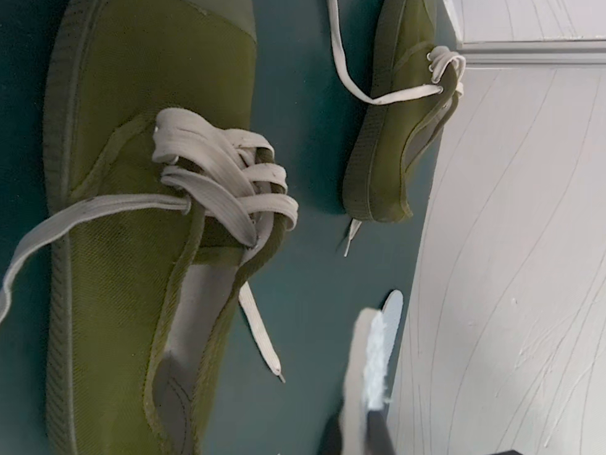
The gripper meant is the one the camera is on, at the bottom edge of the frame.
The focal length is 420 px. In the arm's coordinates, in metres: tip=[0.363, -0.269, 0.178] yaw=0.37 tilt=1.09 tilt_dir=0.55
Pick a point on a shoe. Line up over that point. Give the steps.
Shoe: at (146, 233)
Spot straight below the gripper: (2, 283)
Error right in the image ≈ 0.036 m
Error up in the image ≈ 0.016 m
Image right, in the arm's axes = (cos(yaw), sin(yaw)) = (cos(0.37), sin(0.37)) = (0.932, 0.362)
Image up, in the arm's axes = (-sin(yaw), cos(yaw)) = (-0.362, 0.932)
Move = error right * image right + error up * image up = 0.036 * (0.932, 0.362) + 0.016 * (-0.362, 0.932) = (0.028, 0.028) m
Goal = tip + move = (0.363, -0.269) + (0.028, 0.028) = (0.391, -0.241) m
Distance to move = sqrt(0.028^2 + 0.028^2) = 0.040 m
Lined up before moving (within 0.02 m)? 0.040 >= 0.02, so no
